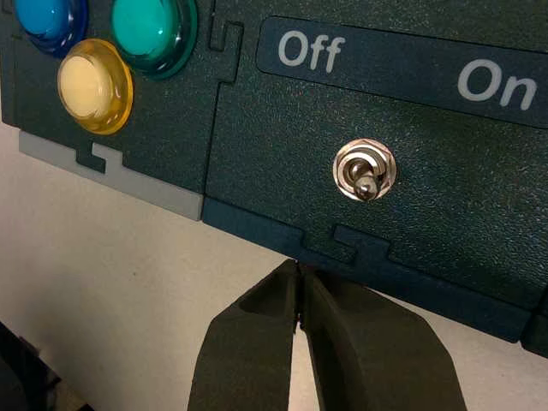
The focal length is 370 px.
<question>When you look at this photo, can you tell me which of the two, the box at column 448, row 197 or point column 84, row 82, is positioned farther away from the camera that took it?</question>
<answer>Point column 84, row 82 is further away.</answer>
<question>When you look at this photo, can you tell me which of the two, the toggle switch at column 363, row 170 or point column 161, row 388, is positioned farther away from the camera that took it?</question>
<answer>Point column 161, row 388 is further away.</answer>
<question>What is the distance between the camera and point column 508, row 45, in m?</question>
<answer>0.080 m.</answer>
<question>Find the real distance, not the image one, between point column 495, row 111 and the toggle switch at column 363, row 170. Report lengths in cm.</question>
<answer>Around 3.3 cm, point to point.</answer>
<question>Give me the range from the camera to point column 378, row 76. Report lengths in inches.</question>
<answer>It's roughly 3.6 in from the lens.</answer>
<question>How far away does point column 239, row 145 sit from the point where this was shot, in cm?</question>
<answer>The depth is 11.3 cm.</answer>
